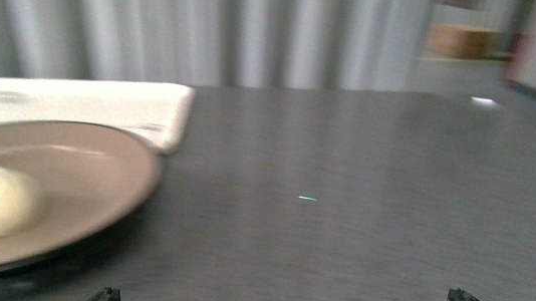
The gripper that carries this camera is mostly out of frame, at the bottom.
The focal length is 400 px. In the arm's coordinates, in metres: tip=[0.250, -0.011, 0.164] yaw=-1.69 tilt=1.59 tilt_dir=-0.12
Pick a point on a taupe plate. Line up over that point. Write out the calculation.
Taupe plate: pixel (96, 171)
Where the gripper would land: below the picture
Error right in the picture ≈ -0.134 m
Error up in the picture ≈ 0.236 m
Picture right, in the arm's axes = (cos(yaw), sin(yaw)) = (cos(-1.69), sin(-1.69)) = (-0.119, -0.993)
Picture up, in the arm's axes = (-sin(yaw), cos(yaw)) = (0.993, -0.119)
Move = error right · picture right + error up · picture up = -0.134 · (-0.119, -0.993) + 0.236 · (0.993, -0.119) = (0.250, 0.105) m
Goal = tip + move = (0.250, -0.011) + (0.250, 0.105) = (0.500, 0.094) m
Distance to move = √(0.250² + 0.105²) = 0.271 m
Lined up to begin with (within 0.02 m)? 0.271 ≥ 0.02, so no
